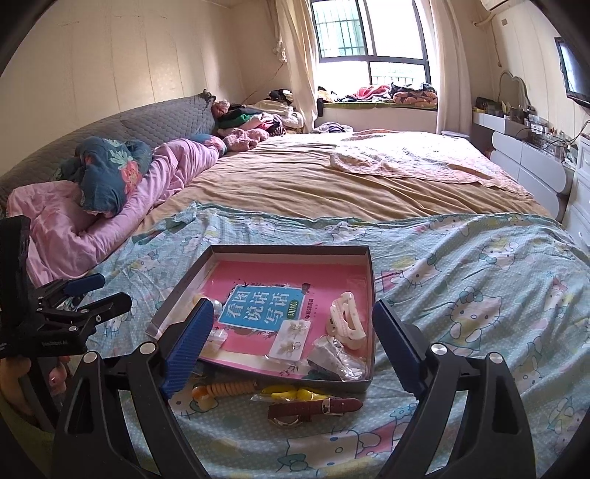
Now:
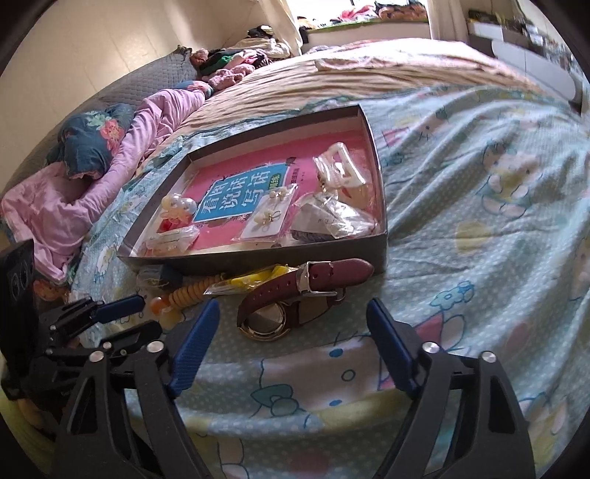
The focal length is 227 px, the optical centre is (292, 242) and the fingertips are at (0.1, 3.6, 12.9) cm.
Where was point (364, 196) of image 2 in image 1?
[362, 345]
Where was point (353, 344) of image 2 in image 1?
[344, 434]
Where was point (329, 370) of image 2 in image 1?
[328, 447]
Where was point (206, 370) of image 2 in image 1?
[246, 444]
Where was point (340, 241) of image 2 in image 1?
[344, 382]
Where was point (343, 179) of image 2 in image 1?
[349, 330]
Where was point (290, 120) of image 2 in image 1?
[308, 247]
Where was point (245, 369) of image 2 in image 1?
[276, 445]
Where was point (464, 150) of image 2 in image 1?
[440, 301]
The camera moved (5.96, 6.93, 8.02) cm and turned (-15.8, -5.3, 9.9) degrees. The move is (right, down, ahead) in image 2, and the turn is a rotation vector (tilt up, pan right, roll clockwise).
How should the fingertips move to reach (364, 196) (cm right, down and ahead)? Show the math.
Match in image 1: (362, 345)
Lens distortion: too large to triangulate
Depth by eye ~ 16.0 cm
Right of the camera ~ 5.3 cm
Down from the camera ~ -3.4 cm
From the fingertips = (right, down, depth) - fingertips = (5.3, -3.4, 16.0) - (0.1, 3.6, 12.9) = (5.2, -7.0, 3.1) cm
Between the fingers? no
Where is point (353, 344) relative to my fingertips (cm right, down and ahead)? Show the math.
Match in image 1: (344, 434)
Lens distortion: too large to triangulate
Depth by eye ~ 11.2 cm
Right of the camera ~ 3.3 cm
Down from the camera ~ 5.6 cm
From the fingertips = (right, down, depth) - fingertips = (3.3, 5.6, 11.2) - (0.1, 3.6, 12.9) = (3.2, 2.0, -1.7) cm
Between the fingers? maybe
